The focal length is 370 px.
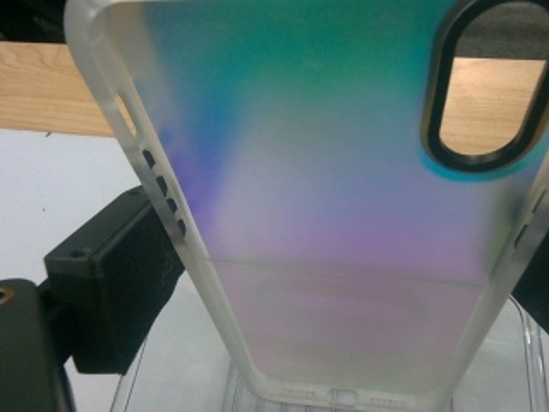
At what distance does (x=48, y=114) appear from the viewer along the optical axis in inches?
11.52

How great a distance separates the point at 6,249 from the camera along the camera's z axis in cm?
21.5

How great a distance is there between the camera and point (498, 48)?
3.306 ft

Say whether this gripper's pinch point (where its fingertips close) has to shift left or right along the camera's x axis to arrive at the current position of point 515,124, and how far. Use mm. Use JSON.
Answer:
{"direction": "right", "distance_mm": 125}

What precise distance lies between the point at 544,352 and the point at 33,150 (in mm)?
293

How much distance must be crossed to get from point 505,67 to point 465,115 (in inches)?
1.85

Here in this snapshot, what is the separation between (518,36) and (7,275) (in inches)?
50.39

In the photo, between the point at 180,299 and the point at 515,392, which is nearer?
the point at 515,392

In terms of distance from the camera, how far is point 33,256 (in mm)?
210

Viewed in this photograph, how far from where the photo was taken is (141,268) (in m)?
0.080

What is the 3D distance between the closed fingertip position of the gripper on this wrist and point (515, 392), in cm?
9.8

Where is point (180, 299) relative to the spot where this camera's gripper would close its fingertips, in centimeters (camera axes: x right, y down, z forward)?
(-6.2, 3.8, 6.9)

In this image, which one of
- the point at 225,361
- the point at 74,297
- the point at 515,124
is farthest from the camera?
the point at 515,124

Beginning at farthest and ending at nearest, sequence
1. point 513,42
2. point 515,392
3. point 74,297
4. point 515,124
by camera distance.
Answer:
point 513,42 → point 515,124 → point 515,392 → point 74,297

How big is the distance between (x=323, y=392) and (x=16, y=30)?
1.676m

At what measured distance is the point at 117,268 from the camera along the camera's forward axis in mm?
73

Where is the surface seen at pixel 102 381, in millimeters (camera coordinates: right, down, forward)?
(-76, 78, 171)

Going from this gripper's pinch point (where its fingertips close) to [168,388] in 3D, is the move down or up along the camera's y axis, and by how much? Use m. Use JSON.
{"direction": "down", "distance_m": 0.072}

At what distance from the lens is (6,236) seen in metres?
0.220

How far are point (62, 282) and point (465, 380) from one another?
0.466 feet

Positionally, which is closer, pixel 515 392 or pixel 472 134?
pixel 515 392

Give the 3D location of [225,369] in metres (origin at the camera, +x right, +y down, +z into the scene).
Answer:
(-0.021, 0.070, 0.161)

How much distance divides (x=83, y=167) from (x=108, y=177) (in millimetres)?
21

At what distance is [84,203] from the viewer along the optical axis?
219 mm

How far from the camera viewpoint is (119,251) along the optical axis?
7.3cm

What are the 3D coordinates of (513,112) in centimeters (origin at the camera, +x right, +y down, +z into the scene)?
(14.5, -5.7, 21.3)

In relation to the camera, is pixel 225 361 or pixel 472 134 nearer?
pixel 225 361
